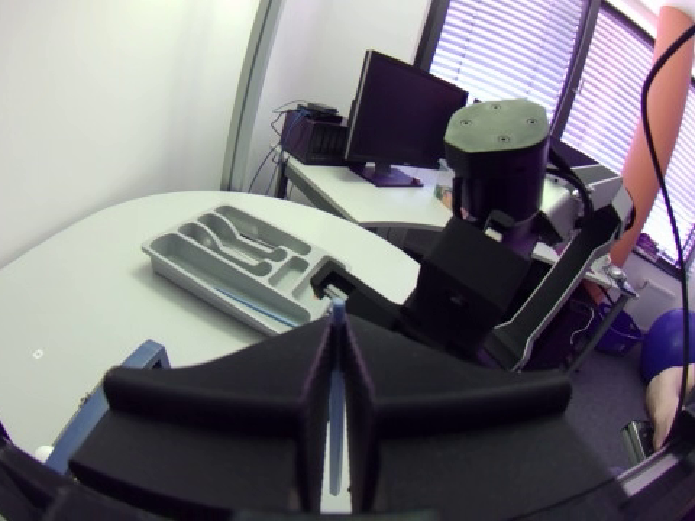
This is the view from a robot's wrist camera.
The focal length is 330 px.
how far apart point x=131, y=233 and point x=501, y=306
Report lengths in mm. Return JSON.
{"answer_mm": 772}
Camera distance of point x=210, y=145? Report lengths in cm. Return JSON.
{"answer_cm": 115}
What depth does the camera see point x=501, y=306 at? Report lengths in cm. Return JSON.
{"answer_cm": 12}
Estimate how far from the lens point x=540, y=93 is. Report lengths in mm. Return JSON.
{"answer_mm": 1958}
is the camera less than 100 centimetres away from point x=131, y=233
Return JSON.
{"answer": true}
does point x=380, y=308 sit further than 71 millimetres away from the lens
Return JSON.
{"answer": true}
